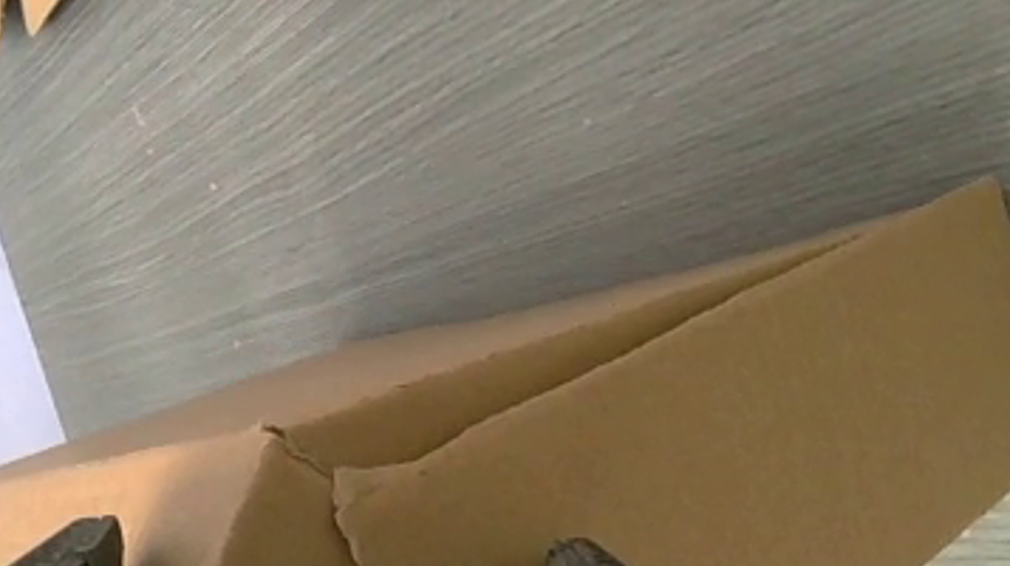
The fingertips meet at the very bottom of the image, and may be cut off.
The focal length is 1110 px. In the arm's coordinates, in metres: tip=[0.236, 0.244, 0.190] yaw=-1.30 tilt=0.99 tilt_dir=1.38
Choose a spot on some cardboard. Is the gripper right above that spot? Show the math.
Cardboard: pixel (773, 425)
Where the gripper would land: (989, 283)
Gap right in the picture ≈ 0.014 m, ignoring height (the point only appears left of the landing spot because of the viewpoint)
Gap up in the picture ≈ 0.002 m
Picture right, in the arm's axes = (cos(yaw), sin(yaw)) = (cos(-1.30), sin(-1.30)) = (0.267, -0.964)
Picture up, in the arm's axes = (-sin(yaw), cos(yaw)) = (0.964, 0.267)
Move = gap right × picture right + gap up × picture up = 0.014 × (0.267, -0.964) + 0.002 × (0.964, 0.267) = (0.006, -0.013) m
New position = tip + move = (0.236, 0.244) + (0.006, -0.013) = (0.242, 0.231) m
Distance to move = √(0.006² + (-0.013)²) = 0.014 m
Lined up (within 0.02 m)? 0.014 < 0.02, so yes
